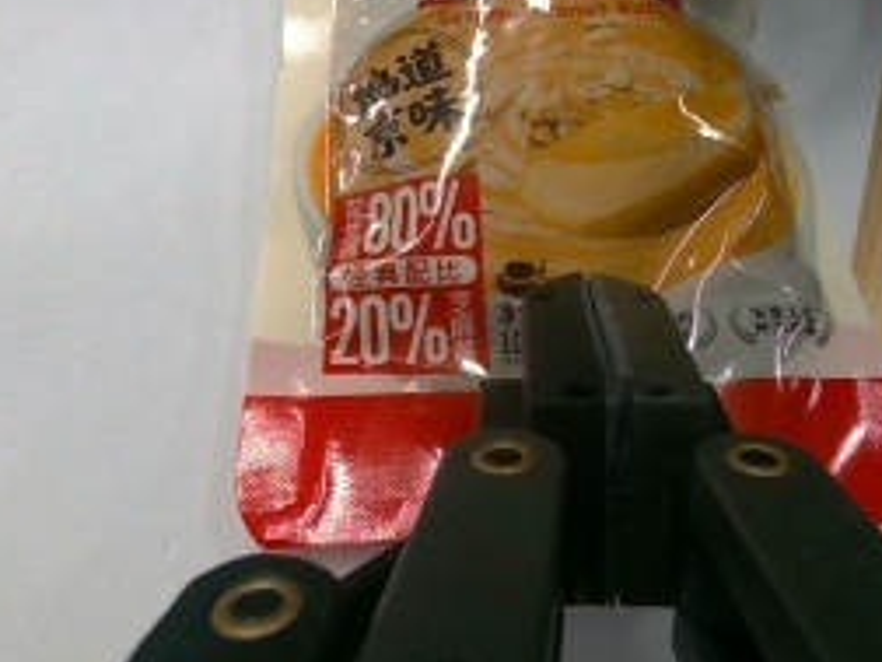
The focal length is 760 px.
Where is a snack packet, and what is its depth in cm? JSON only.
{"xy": [544, 134], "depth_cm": 10.2}
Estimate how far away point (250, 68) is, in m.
0.142
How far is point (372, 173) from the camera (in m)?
0.101
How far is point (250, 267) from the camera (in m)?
0.119
